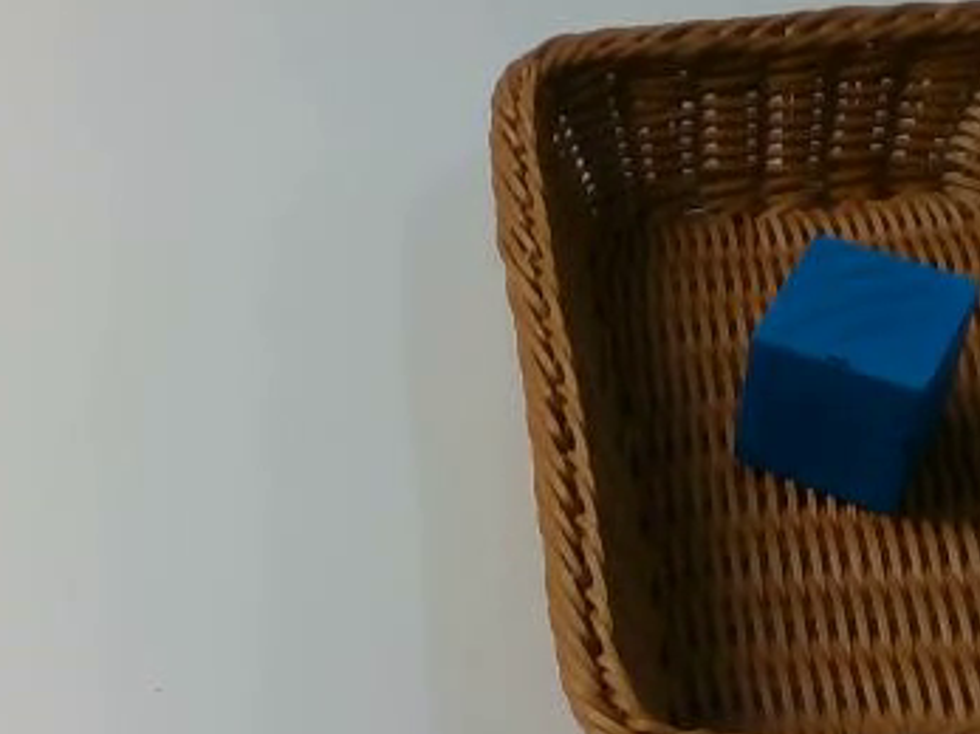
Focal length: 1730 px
After a horizontal flip of this frame, like a selfie preview, where would the blue cube near (857,343) appear: right or left? left
Suppose a robot drags the blue cube near (857,343) a little to the left. Relative to the image, is that toward the centre or away from the centre? toward the centre
